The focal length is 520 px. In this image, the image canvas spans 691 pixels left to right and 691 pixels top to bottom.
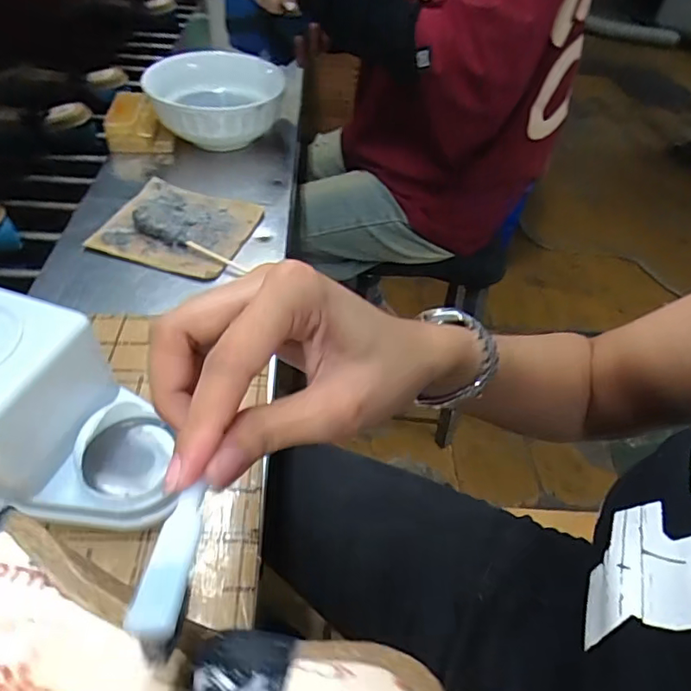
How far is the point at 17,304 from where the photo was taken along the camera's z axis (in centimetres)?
32.6

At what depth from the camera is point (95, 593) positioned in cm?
16.5

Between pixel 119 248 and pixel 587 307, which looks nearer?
pixel 119 248

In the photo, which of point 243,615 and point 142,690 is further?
point 243,615

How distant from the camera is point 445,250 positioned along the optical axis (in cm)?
87.7

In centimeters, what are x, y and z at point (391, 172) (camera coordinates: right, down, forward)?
(7.0, -26.1, 78.6)

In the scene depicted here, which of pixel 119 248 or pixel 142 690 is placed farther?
pixel 119 248

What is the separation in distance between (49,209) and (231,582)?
56.5 centimetres

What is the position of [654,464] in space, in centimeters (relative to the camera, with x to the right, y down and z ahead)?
(14.9, 5.7, 25.2)

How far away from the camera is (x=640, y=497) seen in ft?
0.785

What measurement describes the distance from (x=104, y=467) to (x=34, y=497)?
0.042 metres

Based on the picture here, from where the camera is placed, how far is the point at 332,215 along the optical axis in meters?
0.825

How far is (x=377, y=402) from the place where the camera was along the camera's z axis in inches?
8.22

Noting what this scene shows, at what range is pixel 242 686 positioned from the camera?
0.154 meters

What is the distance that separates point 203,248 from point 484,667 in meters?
0.446

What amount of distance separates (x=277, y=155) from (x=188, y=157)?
0.118 meters

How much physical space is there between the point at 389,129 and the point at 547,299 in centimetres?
130.3

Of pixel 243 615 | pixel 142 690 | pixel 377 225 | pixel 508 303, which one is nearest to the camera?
pixel 142 690

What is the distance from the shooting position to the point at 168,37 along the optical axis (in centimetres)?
115.3

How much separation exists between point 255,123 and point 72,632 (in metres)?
0.633

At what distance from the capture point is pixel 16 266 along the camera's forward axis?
1.910 ft

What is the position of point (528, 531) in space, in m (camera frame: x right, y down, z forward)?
(0.175, 0.178, 0.499)

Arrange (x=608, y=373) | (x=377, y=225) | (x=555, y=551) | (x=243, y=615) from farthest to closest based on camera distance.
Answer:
(x=377, y=225) > (x=555, y=551) > (x=608, y=373) > (x=243, y=615)
